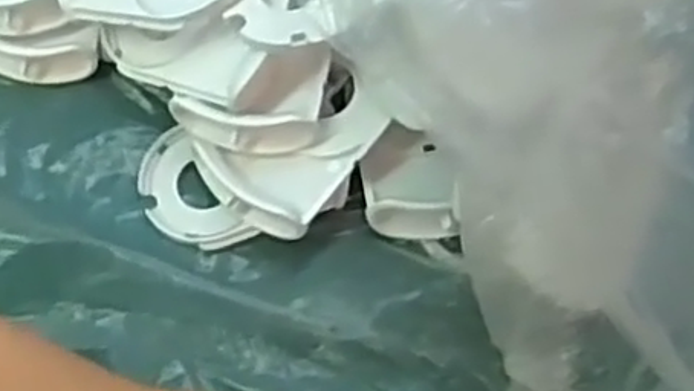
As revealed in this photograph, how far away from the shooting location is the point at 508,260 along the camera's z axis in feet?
1.168

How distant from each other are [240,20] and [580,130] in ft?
0.409

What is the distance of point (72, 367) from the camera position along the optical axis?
0.310 meters

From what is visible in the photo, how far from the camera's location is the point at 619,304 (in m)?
0.356

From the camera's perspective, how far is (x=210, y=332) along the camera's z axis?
38.7 cm

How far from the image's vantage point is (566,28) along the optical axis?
1.131 ft

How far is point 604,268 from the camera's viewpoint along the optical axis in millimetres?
356

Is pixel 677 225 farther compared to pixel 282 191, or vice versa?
pixel 282 191

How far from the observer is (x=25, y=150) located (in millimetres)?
409

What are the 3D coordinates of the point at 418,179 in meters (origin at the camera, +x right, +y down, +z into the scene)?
(0.027, -0.006, 0.394)

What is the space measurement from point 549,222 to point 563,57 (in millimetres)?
56

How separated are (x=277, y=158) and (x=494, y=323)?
0.340 feet

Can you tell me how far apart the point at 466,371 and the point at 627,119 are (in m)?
0.106

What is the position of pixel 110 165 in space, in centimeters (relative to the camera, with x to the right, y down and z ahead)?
(-9.9, -1.3, 41.1)

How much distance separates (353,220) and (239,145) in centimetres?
5.5

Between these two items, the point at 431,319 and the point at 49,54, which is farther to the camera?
the point at 49,54

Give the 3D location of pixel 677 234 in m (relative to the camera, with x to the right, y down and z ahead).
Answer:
(0.109, 0.014, 0.352)

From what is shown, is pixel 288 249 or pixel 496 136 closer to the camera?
pixel 496 136

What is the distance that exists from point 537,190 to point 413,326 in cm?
6.7

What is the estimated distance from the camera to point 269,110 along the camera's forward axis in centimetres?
38.6

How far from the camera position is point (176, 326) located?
15.26 inches
